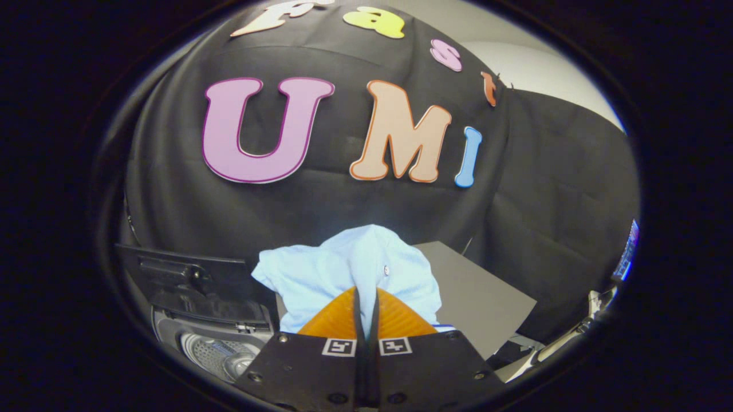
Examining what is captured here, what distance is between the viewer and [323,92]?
1.067ft

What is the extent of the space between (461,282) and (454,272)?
3.3 centimetres

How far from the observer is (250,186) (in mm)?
373

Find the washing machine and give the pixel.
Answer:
[215, 352]

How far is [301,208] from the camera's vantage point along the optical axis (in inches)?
17.56

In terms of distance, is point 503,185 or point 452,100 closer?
point 452,100

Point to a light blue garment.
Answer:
(343, 269)

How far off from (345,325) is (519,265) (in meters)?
1.094

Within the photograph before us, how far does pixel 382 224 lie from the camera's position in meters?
0.574

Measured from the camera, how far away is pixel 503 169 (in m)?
0.820

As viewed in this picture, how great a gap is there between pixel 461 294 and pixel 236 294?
382 mm

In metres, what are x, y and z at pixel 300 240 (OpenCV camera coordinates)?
(-0.190, 0.084, 0.485)

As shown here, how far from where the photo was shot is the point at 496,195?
2.881 ft

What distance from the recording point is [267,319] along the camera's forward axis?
28.9 cm

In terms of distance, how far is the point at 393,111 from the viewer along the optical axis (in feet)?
1.356

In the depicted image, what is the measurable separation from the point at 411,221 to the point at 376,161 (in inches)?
10.86

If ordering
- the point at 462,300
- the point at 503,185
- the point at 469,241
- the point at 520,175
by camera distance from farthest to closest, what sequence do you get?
the point at 469,241 > the point at 503,185 > the point at 520,175 > the point at 462,300

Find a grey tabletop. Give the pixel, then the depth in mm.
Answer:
(484, 304), 219 mm

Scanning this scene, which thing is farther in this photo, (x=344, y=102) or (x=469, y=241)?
(x=469, y=241)

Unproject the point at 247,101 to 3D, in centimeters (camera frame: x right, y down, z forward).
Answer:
(-27.4, -28.7, 27.2)
